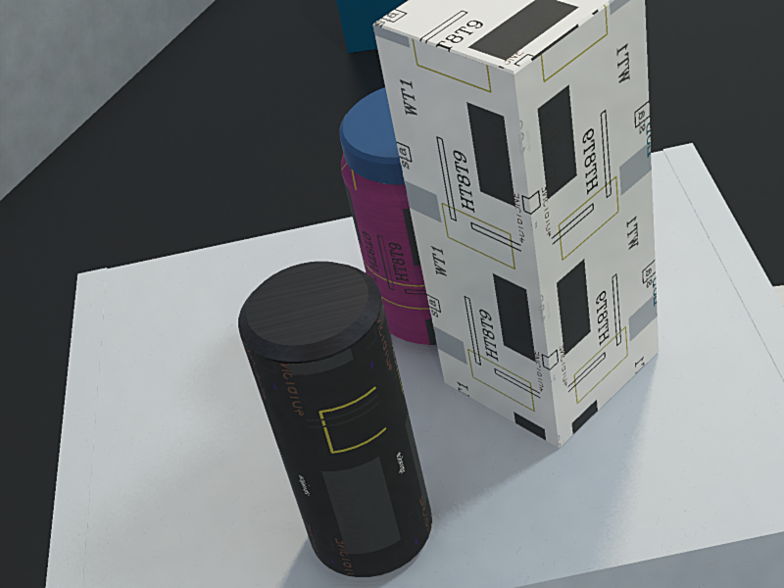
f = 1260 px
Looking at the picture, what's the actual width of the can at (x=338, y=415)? 0.052 m
